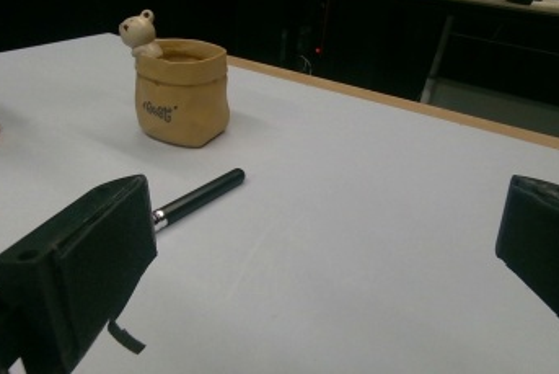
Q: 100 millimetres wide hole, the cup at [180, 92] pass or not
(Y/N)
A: Y
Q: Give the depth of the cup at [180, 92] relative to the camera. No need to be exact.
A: around 287 millimetres
